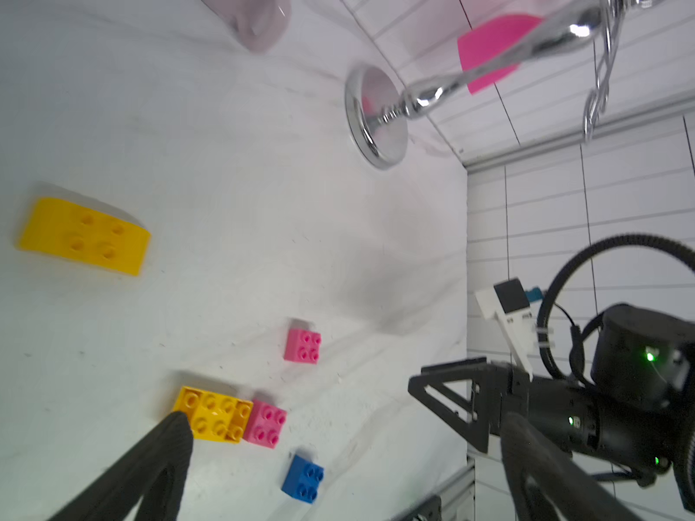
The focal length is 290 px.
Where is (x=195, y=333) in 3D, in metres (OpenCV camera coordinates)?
(-0.128, 0.058, 0.246)

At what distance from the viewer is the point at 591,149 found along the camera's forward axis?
0.688 m

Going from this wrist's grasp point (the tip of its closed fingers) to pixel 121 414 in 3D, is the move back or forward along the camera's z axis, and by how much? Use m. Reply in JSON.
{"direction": "forward", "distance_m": 0.109}

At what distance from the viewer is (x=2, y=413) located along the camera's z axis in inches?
6.48

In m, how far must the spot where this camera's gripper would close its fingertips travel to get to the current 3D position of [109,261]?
0.189

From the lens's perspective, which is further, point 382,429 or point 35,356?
point 382,429

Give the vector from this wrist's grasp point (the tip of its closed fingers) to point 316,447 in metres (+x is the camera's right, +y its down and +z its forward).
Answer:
(-0.036, 0.154, 0.246)

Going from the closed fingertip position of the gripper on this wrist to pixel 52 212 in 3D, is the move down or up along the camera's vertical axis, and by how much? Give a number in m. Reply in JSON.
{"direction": "up", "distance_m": 0.078}

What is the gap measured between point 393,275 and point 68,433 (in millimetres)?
408

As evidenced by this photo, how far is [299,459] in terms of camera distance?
0.308 m

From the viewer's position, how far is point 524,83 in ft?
1.875

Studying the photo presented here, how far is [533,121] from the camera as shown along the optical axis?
2.171 ft

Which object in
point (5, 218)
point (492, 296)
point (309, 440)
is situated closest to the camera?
point (5, 218)

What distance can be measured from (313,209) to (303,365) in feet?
0.573

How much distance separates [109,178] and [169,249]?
0.060 meters

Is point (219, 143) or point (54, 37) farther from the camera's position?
point (219, 143)

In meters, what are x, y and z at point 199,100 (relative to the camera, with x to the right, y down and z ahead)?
(-0.132, -0.133, 0.262)

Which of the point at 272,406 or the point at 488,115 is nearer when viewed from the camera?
the point at 272,406

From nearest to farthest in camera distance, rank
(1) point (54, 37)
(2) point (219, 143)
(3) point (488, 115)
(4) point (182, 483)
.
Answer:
(4) point (182, 483)
(1) point (54, 37)
(2) point (219, 143)
(3) point (488, 115)

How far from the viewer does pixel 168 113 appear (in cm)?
24.3

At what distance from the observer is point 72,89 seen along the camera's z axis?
0.648 feet

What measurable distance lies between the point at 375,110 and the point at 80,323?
0.418 meters

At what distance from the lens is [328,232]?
1.248ft

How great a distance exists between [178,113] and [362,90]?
0.871 feet

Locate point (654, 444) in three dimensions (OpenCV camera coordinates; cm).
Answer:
(23.2, 13.1, 21.9)

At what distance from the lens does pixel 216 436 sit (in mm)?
85

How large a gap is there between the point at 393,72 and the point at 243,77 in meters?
0.347
